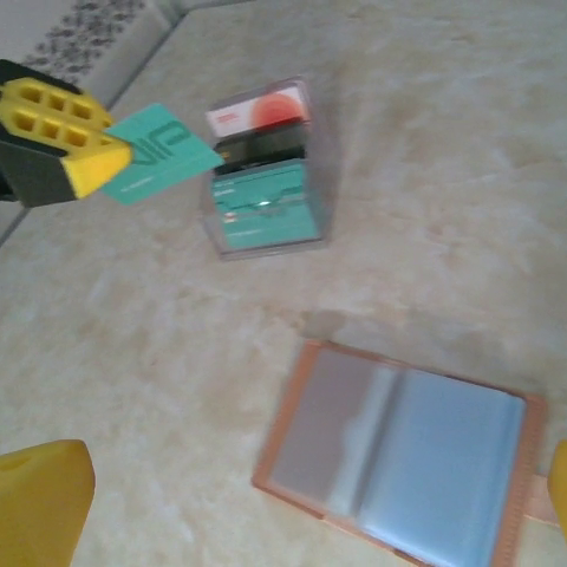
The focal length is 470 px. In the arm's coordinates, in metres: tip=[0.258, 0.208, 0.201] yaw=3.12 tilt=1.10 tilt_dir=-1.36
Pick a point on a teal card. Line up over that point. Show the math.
Teal card: pixel (170, 154)
Spot straight below the gripper: (472, 545)
Offset right in the picture ≈ -0.109 m
Offset up in the picture ≈ 0.189 m
Picture right, in the arm's axes = (cos(yaw), sin(yaw)) = (cos(3.12), sin(3.12)) = (-1.000, 0.022)
Picture up, in the arm's axes = (-sin(yaw), cos(yaw)) = (-0.022, -1.000)
Move = offset right × picture right + offset up × picture up = -0.109 × (-1.000, 0.022) + 0.189 × (-0.022, -1.000) = (0.105, -0.191) m
Target = tip + move = (0.258, 0.208) + (0.105, -0.191) = (0.363, 0.017) m
Length of the move = √(0.105² + (-0.191)²) = 0.218 m
Already lined up (within 0.02 m)? 0.218 ≥ 0.02, so no
